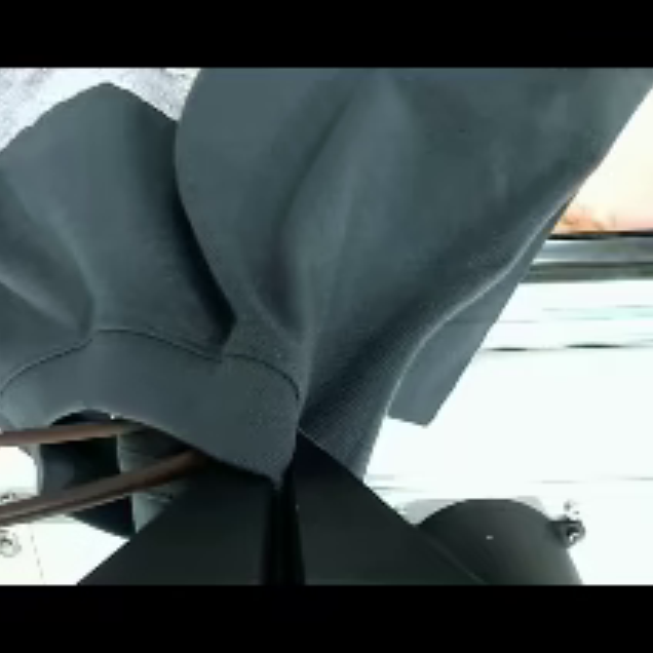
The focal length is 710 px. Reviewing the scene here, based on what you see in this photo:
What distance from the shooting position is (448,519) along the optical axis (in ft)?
1.361

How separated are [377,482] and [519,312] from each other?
0.424 feet

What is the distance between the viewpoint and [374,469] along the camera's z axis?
422mm

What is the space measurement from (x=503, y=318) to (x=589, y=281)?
0.153ft

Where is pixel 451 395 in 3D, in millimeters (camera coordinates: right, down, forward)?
(71, 40, 407)

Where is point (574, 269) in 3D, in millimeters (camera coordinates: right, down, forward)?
(128, -29, 379)

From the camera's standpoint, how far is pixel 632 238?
1.224ft

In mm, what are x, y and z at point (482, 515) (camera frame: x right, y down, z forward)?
(90, 110, 411)

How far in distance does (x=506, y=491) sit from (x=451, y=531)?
0.048m

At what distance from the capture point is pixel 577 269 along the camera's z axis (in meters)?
0.379

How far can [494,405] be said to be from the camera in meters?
0.409

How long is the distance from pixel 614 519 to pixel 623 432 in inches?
2.32

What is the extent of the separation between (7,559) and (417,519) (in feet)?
0.865

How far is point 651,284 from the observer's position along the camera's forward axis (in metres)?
0.383

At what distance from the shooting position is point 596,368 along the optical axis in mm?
402

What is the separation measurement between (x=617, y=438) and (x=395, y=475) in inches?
5.05

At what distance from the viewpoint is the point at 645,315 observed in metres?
0.391

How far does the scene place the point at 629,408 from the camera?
1.351ft
